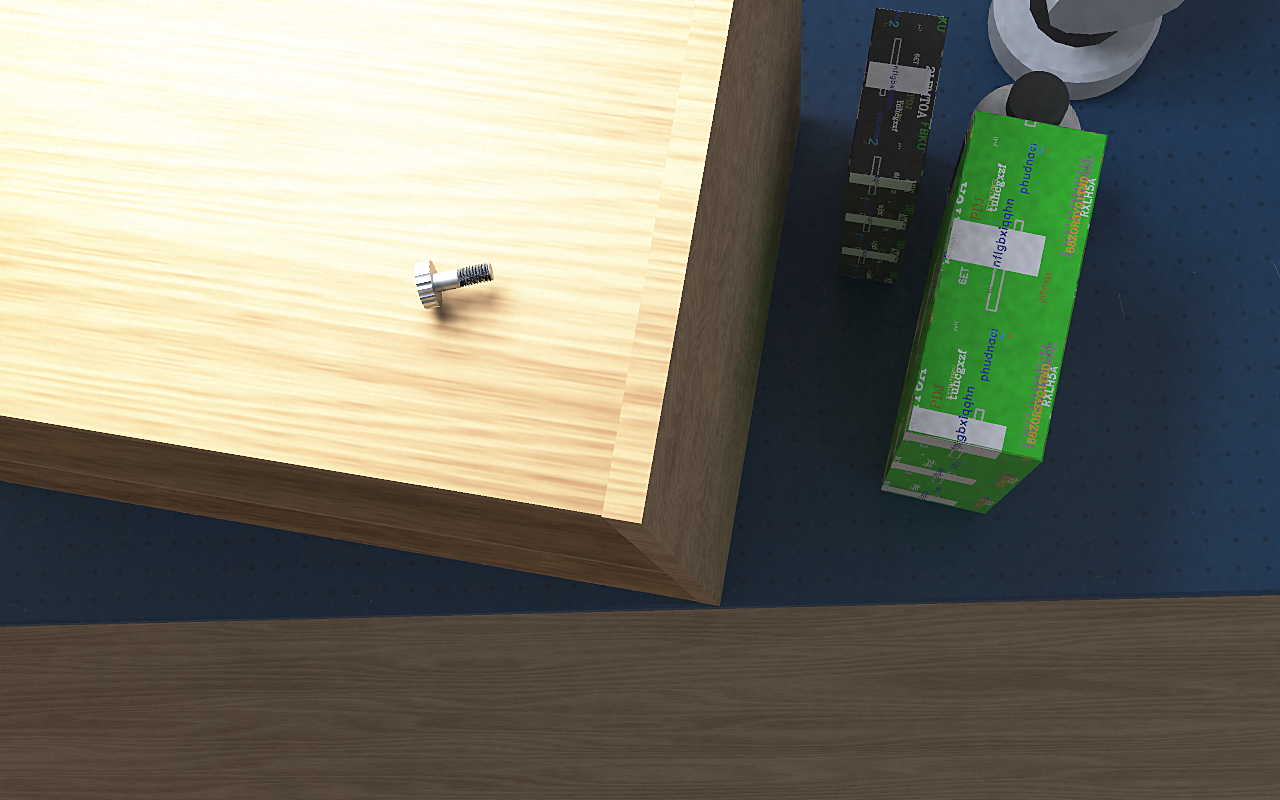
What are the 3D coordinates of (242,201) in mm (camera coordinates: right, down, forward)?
(-125, -63, 468)

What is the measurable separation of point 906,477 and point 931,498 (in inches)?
2.43

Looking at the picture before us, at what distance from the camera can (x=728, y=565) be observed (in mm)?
889

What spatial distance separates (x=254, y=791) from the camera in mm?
1603

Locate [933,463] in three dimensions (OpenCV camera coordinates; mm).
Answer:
(148, 32, 750)

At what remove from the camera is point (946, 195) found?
91.8 cm

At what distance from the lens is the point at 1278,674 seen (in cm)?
151.8

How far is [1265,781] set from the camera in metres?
1.500

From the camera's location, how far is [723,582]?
885 mm

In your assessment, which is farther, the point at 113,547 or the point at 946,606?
the point at 946,606

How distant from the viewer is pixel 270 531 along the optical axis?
0.922 meters

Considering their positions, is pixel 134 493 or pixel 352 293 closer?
pixel 352 293

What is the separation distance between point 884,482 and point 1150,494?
160 mm

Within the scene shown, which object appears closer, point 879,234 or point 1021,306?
point 1021,306

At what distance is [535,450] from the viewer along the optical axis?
0.443m

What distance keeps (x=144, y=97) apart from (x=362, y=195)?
0.082m

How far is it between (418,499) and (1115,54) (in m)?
0.507
